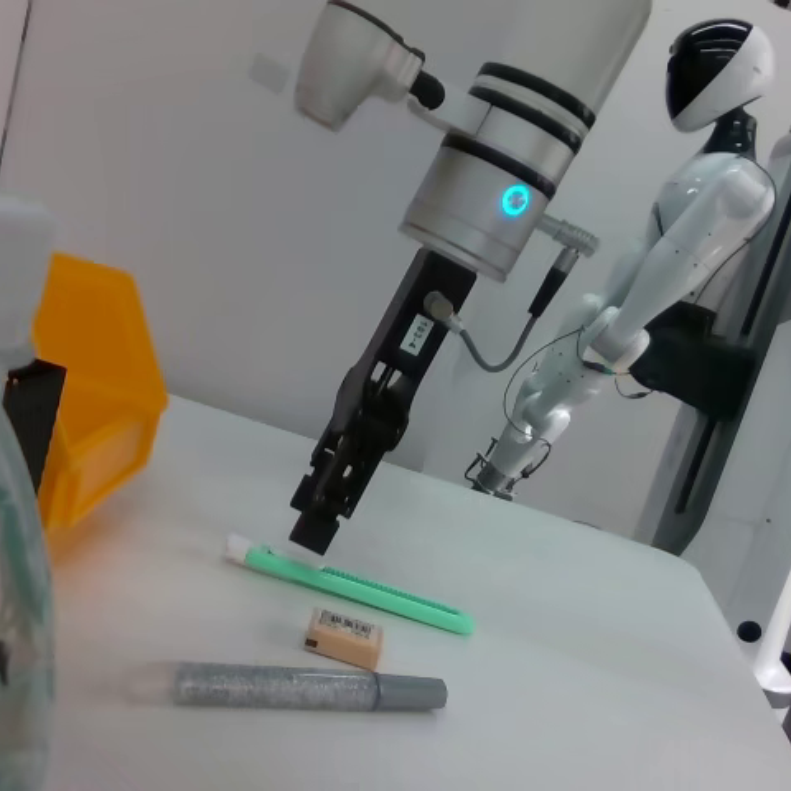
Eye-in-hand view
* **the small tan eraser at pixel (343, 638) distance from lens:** 42.3 centimetres
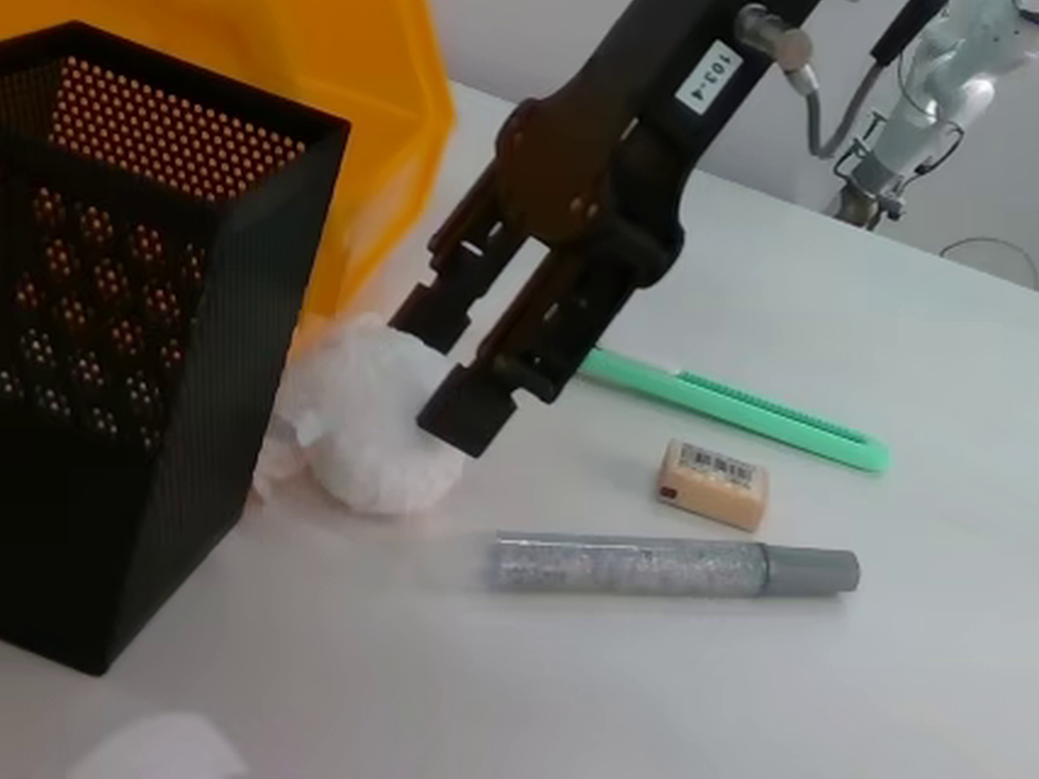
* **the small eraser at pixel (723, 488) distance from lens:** 44.2 centimetres
